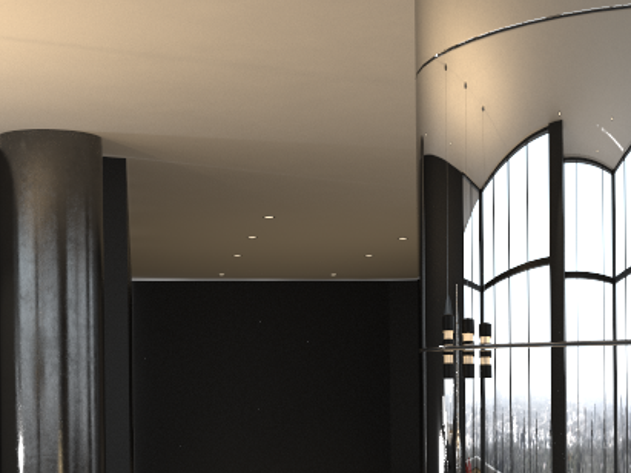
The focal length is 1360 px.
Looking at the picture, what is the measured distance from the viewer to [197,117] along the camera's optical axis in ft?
22.6

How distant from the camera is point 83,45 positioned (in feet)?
17.8

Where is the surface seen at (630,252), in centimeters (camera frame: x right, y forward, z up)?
(56, 240, -3)

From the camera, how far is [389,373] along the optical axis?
18300 millimetres

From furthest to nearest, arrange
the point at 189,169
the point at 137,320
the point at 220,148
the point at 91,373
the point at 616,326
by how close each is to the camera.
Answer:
the point at 137,320 > the point at 189,169 > the point at 220,148 > the point at 91,373 > the point at 616,326

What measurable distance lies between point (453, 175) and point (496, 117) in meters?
0.17

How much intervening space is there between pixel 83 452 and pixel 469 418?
188 inches

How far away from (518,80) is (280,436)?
15761 millimetres

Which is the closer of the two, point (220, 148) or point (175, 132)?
point (175, 132)

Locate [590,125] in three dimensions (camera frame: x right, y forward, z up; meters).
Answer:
(0.49, 2.45, 0.20)

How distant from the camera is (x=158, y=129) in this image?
7.23 m

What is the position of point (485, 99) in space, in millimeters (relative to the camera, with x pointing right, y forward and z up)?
(325, 2623, 259)

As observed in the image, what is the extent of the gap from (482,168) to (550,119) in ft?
0.59

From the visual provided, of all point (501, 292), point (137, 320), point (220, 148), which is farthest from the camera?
point (137, 320)

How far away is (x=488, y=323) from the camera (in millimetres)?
2578

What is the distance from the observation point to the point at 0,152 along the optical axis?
7.30 m

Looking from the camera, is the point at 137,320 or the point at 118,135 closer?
the point at 118,135

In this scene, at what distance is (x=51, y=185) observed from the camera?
7.16 m

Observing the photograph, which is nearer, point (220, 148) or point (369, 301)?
point (220, 148)

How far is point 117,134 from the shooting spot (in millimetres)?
7354

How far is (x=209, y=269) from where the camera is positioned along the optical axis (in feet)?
53.8

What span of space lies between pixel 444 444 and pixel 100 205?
4920 mm

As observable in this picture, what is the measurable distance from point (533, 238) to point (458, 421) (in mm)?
406
